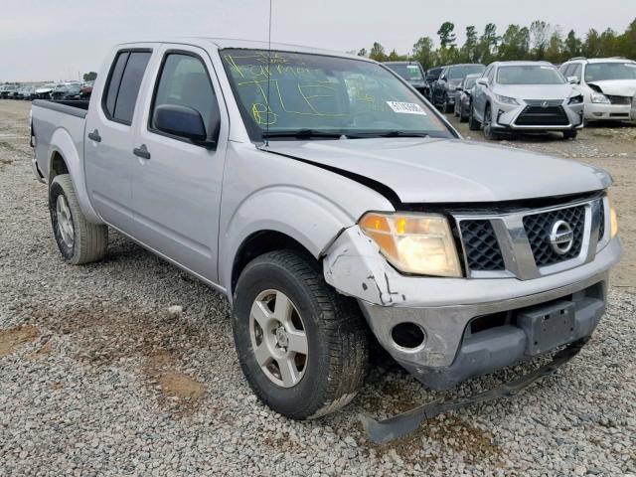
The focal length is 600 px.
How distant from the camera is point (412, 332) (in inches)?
90.5

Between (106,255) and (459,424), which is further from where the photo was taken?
(106,255)

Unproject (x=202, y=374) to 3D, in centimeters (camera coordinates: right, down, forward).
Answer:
(-62, 72, 320)

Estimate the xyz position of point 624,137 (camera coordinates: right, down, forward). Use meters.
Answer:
(6.80, -2.24, 13.30)

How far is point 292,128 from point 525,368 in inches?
70.2

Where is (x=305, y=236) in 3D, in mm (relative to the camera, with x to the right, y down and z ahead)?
(-49, -10, 2381)

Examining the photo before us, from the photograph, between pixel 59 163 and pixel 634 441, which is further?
pixel 59 163

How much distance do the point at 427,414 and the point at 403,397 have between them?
1.62 feet

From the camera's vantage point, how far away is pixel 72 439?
259cm

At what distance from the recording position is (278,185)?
2.62 metres

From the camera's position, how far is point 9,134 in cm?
1808

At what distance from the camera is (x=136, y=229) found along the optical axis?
3.85 meters

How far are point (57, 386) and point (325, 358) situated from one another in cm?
153

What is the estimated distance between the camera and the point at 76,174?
14.9 ft

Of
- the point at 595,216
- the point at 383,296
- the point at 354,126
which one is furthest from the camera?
the point at 354,126

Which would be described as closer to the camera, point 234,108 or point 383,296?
point 383,296

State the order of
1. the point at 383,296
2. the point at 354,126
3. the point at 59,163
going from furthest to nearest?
the point at 59,163 → the point at 354,126 → the point at 383,296

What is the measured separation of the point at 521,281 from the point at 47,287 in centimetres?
359

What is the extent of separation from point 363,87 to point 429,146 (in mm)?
884

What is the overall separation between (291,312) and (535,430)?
123 centimetres

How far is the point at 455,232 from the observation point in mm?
2199

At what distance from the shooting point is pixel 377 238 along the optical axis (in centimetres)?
220

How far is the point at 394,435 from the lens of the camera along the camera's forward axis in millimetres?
2467
